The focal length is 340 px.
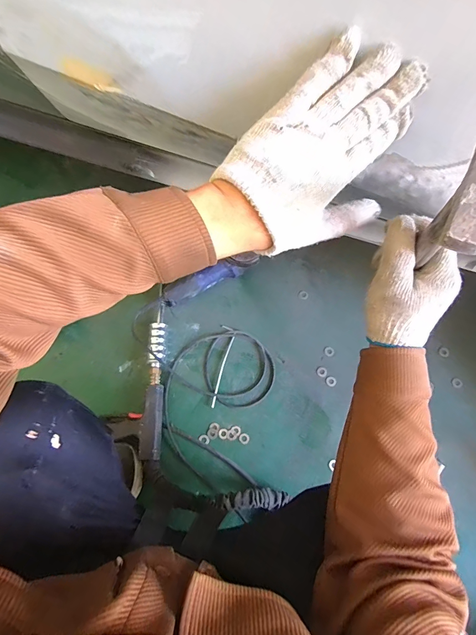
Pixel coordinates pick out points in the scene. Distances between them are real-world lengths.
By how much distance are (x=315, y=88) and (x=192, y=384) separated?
0.69m

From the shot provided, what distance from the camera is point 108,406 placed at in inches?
33.65

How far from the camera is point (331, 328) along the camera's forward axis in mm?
859

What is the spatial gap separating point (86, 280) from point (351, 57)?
0.27 m

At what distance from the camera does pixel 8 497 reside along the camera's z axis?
0.35m

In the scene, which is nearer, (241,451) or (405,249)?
(405,249)

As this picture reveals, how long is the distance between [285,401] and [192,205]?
62.0 cm

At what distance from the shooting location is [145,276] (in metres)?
0.29

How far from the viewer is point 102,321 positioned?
892 millimetres

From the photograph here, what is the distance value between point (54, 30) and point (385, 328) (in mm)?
454

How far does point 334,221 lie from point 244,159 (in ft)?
0.33

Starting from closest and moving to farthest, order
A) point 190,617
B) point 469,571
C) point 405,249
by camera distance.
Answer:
point 190,617, point 405,249, point 469,571

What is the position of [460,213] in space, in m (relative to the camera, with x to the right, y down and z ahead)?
(0.134, -0.063, 0.203)

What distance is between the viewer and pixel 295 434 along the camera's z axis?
779 mm

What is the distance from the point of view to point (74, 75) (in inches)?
14.95

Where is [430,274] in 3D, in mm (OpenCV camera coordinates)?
(179, -40, 312)

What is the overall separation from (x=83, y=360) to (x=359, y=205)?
0.78 meters

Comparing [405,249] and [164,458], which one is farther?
[164,458]

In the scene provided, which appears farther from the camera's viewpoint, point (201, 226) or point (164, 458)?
point (164, 458)

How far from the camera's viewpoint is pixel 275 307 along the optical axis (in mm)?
883

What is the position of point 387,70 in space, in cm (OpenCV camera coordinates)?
(11.5, -19.2, 26.2)

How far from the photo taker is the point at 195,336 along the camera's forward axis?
88.3cm

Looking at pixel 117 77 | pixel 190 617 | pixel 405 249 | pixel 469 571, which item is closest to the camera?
pixel 190 617
